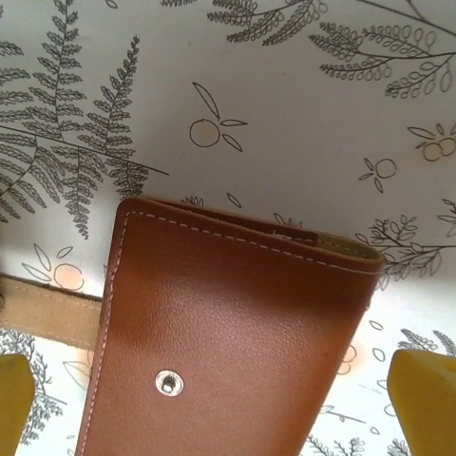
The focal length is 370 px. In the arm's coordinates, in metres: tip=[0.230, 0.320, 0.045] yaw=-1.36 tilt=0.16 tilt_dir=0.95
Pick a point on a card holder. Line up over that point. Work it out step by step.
Card holder: pixel (232, 313)
Going straight down, the gripper lands at: (214, 338)
Error right in the picture ≈ 0.005 m
Error up in the picture ≈ 0.009 m
Picture right, in the arm's axes = (cos(yaw), sin(yaw)) = (cos(-1.36), sin(-1.36)) = (0.209, -0.978)
Picture up, in the arm's axes = (-sin(yaw), cos(yaw)) = (0.978, 0.209)
Move = error right · picture right + error up · picture up = 0.005 · (0.209, -0.978) + 0.009 · (0.978, 0.209) = (0.010, -0.003) m
New position = tip + move = (0.230, 0.320) + (0.010, -0.003) = (0.240, 0.317) m
Distance to move = √(0.010² + (-0.003)²) = 0.010 m
Lined up already (within 0.02 m)? 0.010 < 0.02, so yes
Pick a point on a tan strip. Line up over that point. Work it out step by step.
Tan strip: pixel (39, 311)
Going straight down, the gripper lands at: (214, 338)
Error right in the picture ≈ -0.065 m
Error up in the picture ≈ -0.006 m (measured in the arm's xy plane; from this camera angle, the point appears above the landing spot)
Picture right, in the arm's axes = (cos(yaw), sin(yaw)) = (cos(-1.36), sin(-1.36)) = (0.209, -0.978)
Picture up, in the arm's axes = (-sin(yaw), cos(yaw)) = (0.978, 0.209)
Move = error right · picture right + error up · picture up = -0.065 · (0.209, -0.978) + (-0.006) · (0.978, 0.209) = (-0.019, 0.062) m
New position = tip + move = (0.230, 0.320) + (-0.019, 0.062) = (0.211, 0.382) m
Distance to move = √((-0.019)² + 0.062²) = 0.065 m
Lined up already (within 0.02 m)? 0.065 ≥ 0.02, so no
